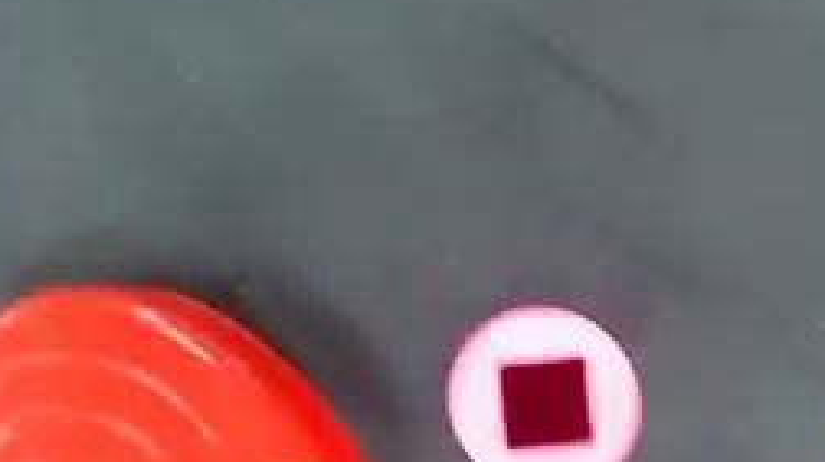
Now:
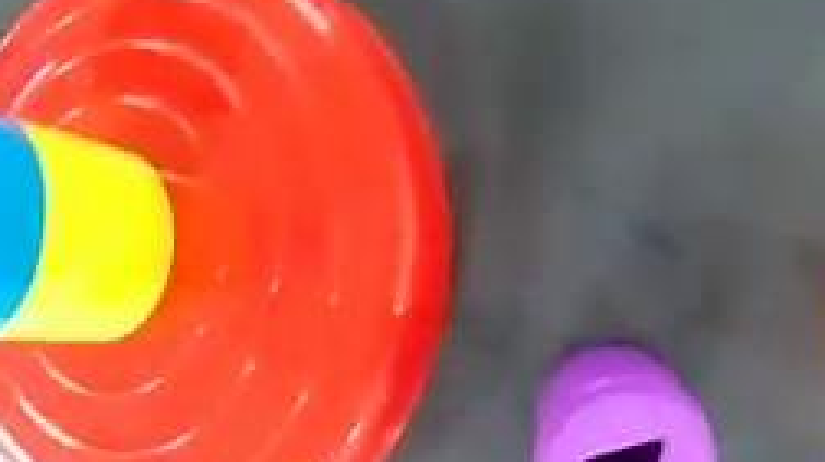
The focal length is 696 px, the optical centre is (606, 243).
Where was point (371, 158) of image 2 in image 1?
out of view
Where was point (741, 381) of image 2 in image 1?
out of view
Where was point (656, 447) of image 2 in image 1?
out of view
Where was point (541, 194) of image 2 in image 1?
out of view
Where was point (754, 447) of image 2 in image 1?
out of view
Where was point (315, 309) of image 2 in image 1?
out of view
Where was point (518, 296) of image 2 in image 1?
out of view
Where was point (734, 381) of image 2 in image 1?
out of view
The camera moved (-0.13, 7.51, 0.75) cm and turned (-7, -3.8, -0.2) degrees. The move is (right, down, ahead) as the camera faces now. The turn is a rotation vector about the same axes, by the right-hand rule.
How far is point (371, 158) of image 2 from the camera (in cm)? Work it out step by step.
In image 1: out of view, so can't triangulate
Depth ≈ 14.6 cm
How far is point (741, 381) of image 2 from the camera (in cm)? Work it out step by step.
In image 1: out of view, so can't triangulate
Depth ≈ 16.8 cm
